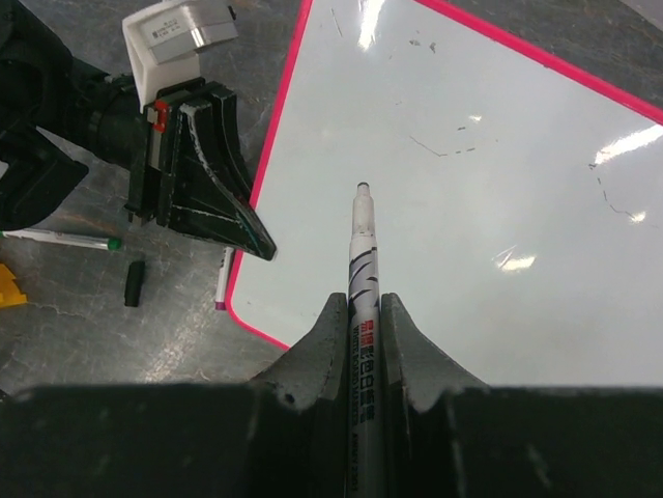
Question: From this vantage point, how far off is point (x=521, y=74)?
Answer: Around 0.232 m.

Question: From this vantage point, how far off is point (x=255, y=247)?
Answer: Around 0.344 m.

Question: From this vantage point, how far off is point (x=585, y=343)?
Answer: Around 0.294 m.

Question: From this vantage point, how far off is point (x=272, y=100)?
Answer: Around 0.461 m.

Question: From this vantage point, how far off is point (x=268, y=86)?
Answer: Around 0.464 m.

